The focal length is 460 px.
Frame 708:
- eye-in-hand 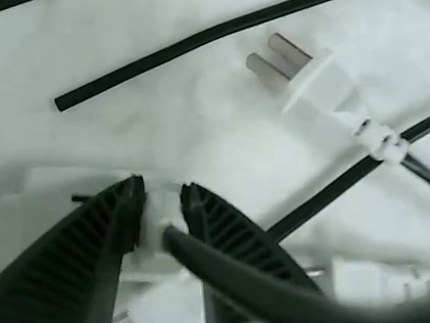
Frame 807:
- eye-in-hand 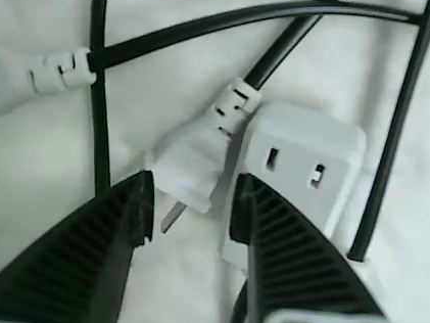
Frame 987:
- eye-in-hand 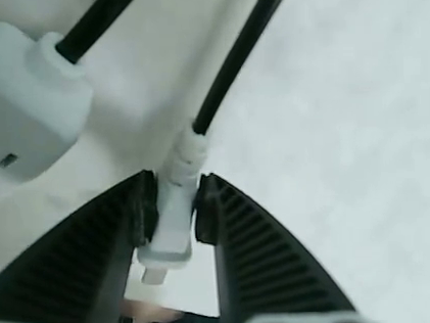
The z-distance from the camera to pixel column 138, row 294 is 18.7cm.
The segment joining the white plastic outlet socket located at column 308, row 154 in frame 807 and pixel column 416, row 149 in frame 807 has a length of 3.7cm.
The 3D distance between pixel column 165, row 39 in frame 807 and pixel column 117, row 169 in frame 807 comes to 4.4cm.
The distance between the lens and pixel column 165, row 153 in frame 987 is 12.5cm.
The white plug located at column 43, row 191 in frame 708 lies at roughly 13.6cm from the camera.
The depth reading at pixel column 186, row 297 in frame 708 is 14.3cm.
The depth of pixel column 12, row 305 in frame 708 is 8.4cm.
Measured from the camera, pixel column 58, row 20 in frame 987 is 9.6cm away.
